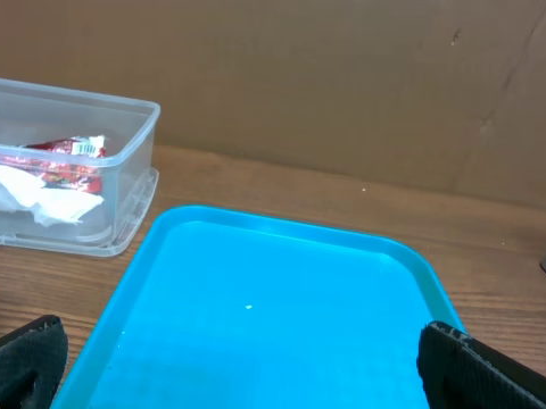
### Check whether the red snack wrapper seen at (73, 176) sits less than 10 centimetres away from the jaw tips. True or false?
False.

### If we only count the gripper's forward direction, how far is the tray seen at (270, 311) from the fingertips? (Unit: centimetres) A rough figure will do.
Approximately 18 centimetres.

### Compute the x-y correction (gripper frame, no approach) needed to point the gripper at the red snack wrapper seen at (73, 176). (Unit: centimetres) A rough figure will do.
Left: 15 centimetres, then down: 5 centimetres.

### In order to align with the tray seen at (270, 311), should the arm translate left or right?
Right.

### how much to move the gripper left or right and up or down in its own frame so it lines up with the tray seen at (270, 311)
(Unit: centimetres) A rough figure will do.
Right: 2 centimetres, then down: 16 centimetres.

